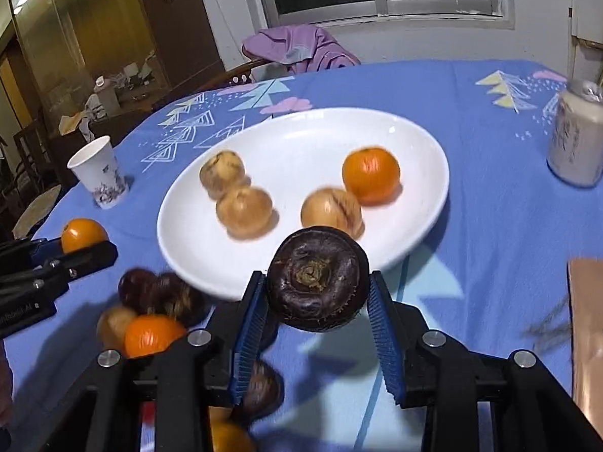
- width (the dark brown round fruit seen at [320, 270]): 39 mm
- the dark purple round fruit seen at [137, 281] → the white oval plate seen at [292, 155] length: 209 mm
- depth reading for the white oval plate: 343 mm
